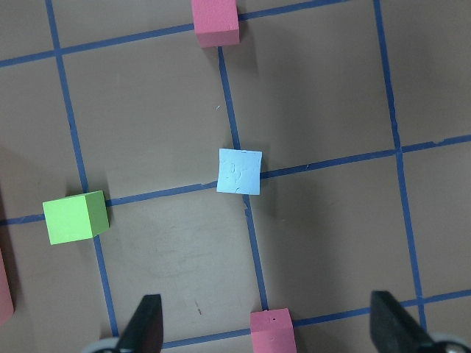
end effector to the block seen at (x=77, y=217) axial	307 mm
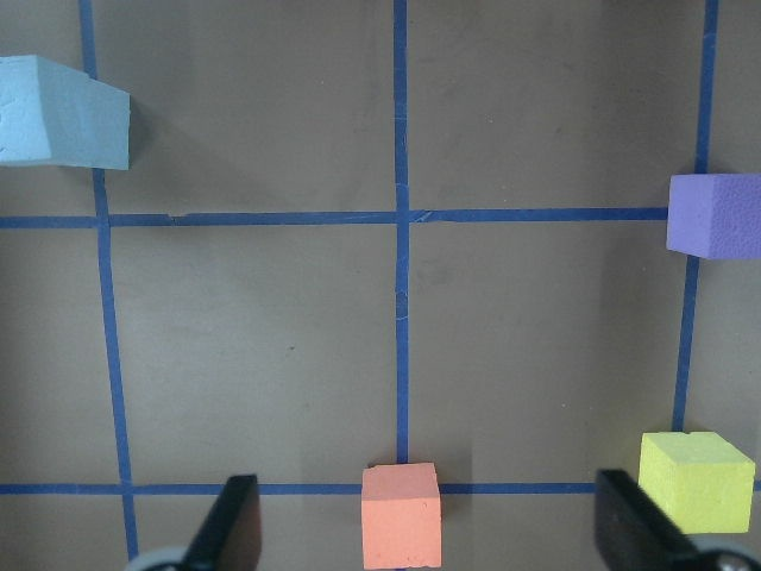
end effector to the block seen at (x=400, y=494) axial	260 mm
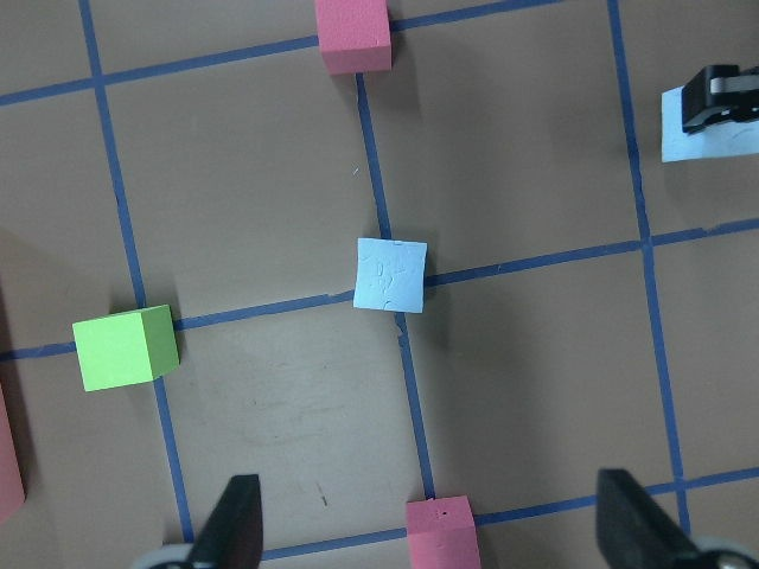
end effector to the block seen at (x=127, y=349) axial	307 mm
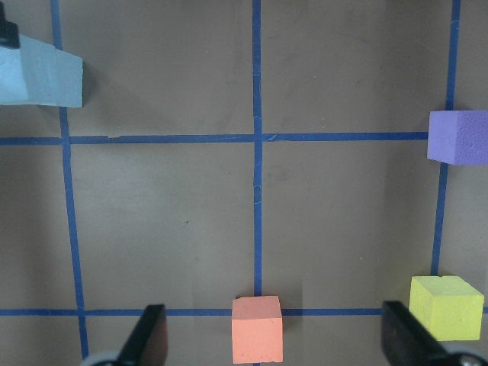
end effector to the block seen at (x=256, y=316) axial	260 mm
